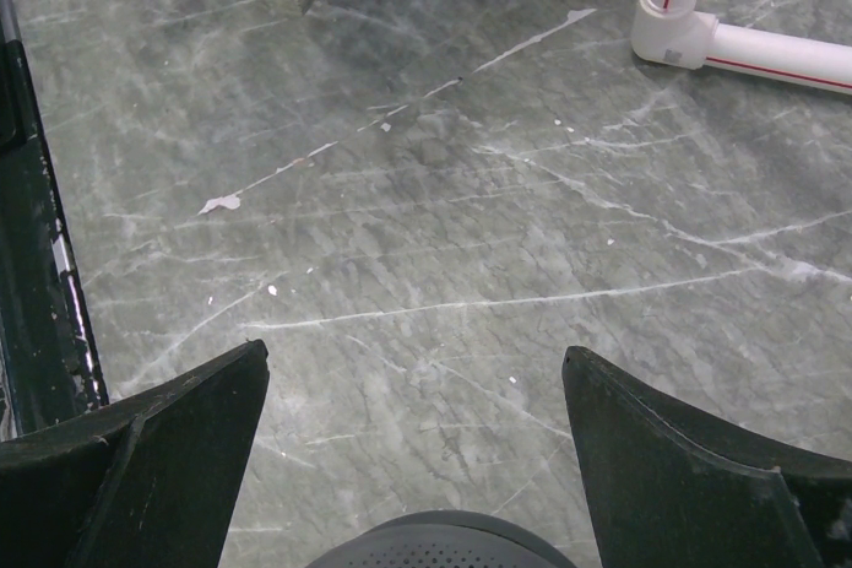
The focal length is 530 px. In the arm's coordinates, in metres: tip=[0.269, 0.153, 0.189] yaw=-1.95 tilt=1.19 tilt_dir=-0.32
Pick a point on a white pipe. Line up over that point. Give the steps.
White pipe: pixel (829, 66)
Spot straight below the gripper: (471, 414)
Gap right in the image: about 0.225 m
Gap up in the image: about 0.200 m
Image right, in the arm's axes = (cos(yaw), sin(yaw)) = (cos(-1.95), sin(-1.95)) = (-0.370, -0.929)
Image up, in the arm's axes = (-sin(yaw), cos(yaw)) = (0.929, -0.370)
Move = gap right * image right + gap up * image up = 0.225 * (-0.370, -0.929) + 0.200 * (0.929, -0.370) = (0.103, -0.283) m
Target = tip + move = (0.269, 0.153) + (0.103, -0.283) = (0.372, -0.130) m
Distance to move = sqrt(0.103^2 + (-0.283)^2) = 0.301 m
Lined up already (within 0.02 m)? 0.301 >= 0.02, so no
